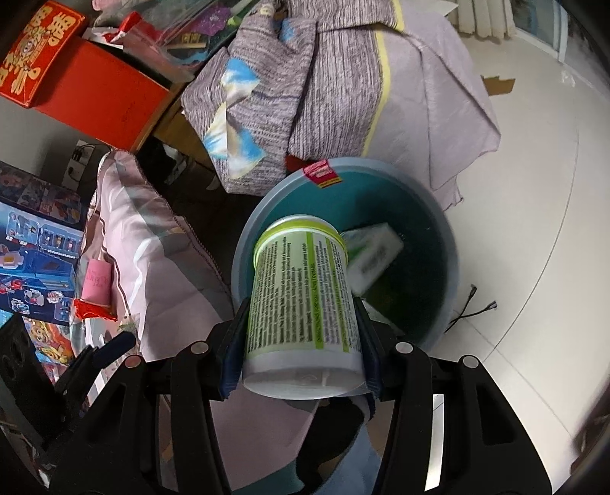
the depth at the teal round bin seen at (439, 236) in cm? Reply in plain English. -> Around 17.3 cm.
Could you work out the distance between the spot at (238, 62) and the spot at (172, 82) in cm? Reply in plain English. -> Approximately 40.3 cm.
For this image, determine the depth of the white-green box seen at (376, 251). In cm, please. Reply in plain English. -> Roughly 24.6 cm.
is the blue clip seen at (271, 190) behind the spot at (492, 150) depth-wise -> I can't find the blue clip in this picture.
